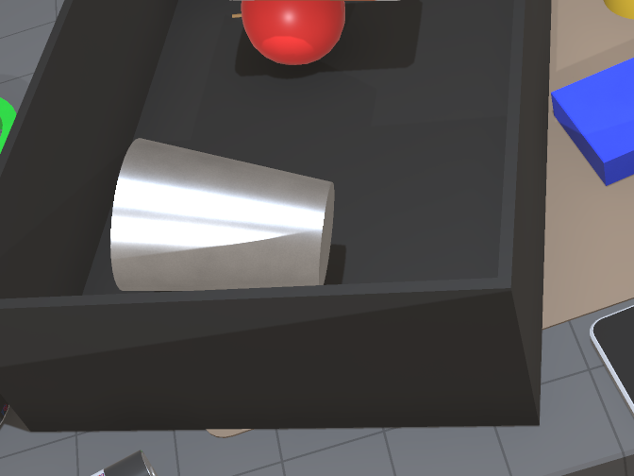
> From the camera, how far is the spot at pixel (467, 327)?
Approximately 58.5 centimeters
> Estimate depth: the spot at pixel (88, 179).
Approximately 80.2 centimeters
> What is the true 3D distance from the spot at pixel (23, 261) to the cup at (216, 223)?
Approximately 13.4 centimeters
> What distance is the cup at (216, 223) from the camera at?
Approximately 65.5 centimeters
